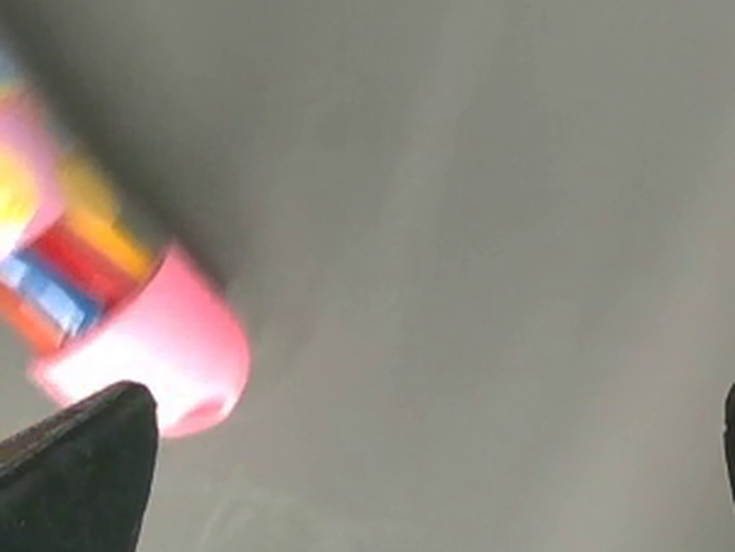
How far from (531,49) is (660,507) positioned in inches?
6.48

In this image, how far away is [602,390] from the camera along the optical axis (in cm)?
30.2

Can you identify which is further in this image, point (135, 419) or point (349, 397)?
point (349, 397)

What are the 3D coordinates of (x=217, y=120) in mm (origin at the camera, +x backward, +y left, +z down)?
(-248, 38, -40)

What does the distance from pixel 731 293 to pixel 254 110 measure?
167 mm

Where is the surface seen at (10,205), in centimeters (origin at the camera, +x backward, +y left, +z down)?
(-20.0, 7.2, -1.4)

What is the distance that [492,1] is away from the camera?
10.15 inches

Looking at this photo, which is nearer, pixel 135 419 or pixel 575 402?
pixel 135 419

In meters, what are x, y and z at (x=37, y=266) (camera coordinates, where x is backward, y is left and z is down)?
(-0.206, 0.068, -0.002)

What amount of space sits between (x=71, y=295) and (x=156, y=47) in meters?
0.068

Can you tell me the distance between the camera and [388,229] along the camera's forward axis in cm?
26.8

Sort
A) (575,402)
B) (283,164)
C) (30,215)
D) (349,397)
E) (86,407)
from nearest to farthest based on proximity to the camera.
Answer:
1. (86,407)
2. (30,215)
3. (283,164)
4. (349,397)
5. (575,402)

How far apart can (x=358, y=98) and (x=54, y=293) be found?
94mm

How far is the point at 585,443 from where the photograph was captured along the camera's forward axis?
1.004 feet

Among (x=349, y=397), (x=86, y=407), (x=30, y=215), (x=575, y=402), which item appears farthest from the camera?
(x=575, y=402)

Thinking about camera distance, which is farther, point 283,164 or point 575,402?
point 575,402

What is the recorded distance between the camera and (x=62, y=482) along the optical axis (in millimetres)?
117

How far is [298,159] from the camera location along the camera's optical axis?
0.839 ft

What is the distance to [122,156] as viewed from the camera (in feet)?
0.801

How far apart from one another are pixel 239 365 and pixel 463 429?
87 millimetres

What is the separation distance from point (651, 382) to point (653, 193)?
6.4 centimetres

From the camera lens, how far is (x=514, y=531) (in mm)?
308

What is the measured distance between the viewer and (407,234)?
10.62 inches
